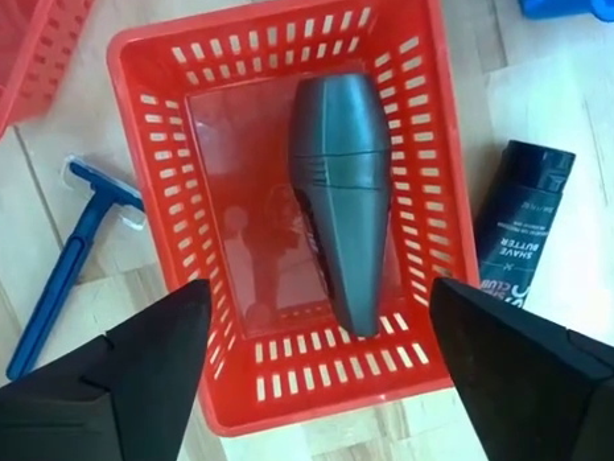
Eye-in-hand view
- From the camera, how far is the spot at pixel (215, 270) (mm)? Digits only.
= 200
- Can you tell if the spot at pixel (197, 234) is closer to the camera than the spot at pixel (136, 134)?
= No.
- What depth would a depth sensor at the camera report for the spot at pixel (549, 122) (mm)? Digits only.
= 215
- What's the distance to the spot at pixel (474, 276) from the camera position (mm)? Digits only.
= 162
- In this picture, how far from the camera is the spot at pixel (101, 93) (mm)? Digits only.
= 191
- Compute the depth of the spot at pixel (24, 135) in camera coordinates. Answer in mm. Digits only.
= 191
